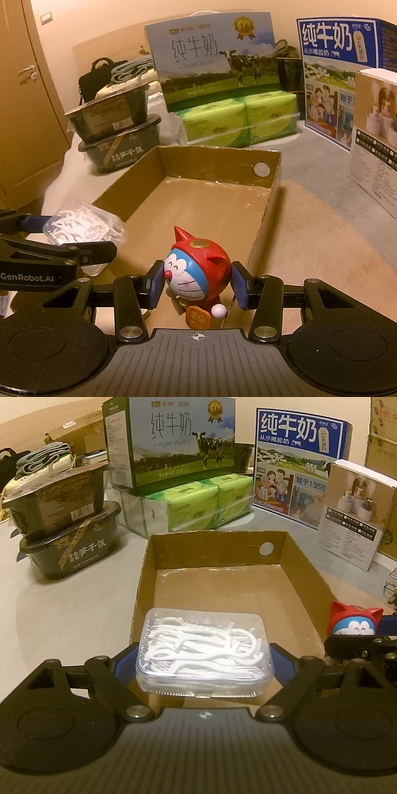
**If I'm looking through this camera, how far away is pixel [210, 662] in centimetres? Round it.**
Pixel [210, 662] lies at roughly 13 cm from the camera.

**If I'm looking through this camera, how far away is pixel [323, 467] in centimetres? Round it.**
Pixel [323, 467] lies at roughly 38 cm from the camera.

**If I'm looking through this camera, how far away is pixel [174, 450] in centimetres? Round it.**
Pixel [174, 450] lies at roughly 36 cm from the camera.

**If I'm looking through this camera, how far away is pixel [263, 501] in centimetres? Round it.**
Pixel [263, 501] lies at roughly 55 cm from the camera.

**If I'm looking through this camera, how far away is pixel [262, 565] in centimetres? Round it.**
Pixel [262, 565] lies at roughly 36 cm from the camera.

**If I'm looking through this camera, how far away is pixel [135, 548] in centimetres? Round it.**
Pixel [135, 548] lies at roughly 42 cm from the camera.

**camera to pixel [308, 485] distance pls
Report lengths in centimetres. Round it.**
Looking through the camera, pixel [308, 485] is about 43 cm away.

